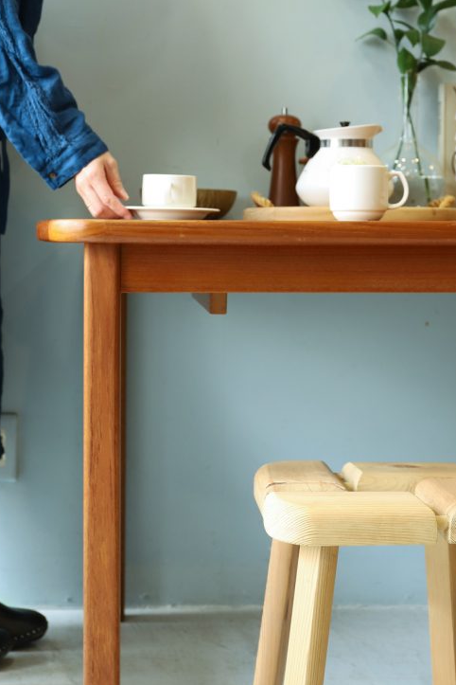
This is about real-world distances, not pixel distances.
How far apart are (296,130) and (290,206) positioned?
0.14m

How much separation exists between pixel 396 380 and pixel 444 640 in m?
0.74

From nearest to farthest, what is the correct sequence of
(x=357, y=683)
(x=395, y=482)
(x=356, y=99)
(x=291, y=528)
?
(x=291, y=528) → (x=395, y=482) → (x=357, y=683) → (x=356, y=99)

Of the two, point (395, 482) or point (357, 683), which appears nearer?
point (395, 482)

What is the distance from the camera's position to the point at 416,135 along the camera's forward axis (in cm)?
186

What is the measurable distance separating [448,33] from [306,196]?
0.54 meters

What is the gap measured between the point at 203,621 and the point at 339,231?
0.97m

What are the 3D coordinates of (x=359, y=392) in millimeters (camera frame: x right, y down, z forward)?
(257, 98, 1902)

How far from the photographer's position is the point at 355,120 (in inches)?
73.4

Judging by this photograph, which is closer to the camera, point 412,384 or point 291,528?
point 291,528

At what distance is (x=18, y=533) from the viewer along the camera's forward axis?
1910 millimetres

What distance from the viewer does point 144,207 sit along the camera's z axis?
49.0 inches

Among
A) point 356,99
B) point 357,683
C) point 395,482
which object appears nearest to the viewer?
point 395,482

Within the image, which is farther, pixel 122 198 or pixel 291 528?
pixel 122 198

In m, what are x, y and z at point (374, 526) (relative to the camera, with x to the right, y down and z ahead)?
(0.14, 0.18, 0.97)

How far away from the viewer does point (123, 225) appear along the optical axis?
1148 mm

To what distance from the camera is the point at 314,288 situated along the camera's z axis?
1.23m

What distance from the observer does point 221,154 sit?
1858mm

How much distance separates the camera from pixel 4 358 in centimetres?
189

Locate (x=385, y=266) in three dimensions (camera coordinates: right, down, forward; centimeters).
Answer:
(20, -10, 123)

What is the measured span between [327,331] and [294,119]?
41 cm

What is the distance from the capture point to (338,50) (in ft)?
6.07

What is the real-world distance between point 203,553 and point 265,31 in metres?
1.01
